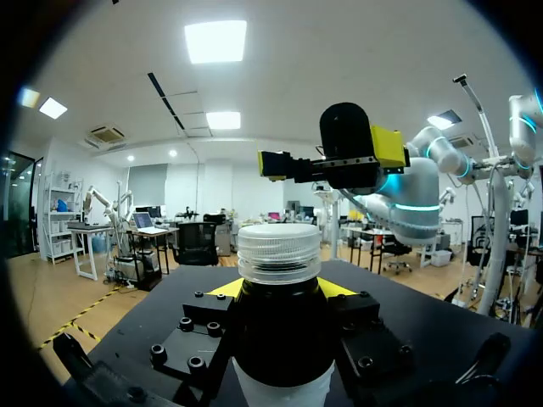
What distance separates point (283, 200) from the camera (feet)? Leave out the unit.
12.8

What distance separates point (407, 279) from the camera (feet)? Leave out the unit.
7.1

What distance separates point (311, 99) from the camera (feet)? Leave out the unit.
6.1

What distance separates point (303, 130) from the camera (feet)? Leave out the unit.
8.7

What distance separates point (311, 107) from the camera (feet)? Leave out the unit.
6.7

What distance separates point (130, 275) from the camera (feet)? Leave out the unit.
4.8

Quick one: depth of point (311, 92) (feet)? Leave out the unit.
5.7

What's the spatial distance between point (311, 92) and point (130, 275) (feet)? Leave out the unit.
9.8

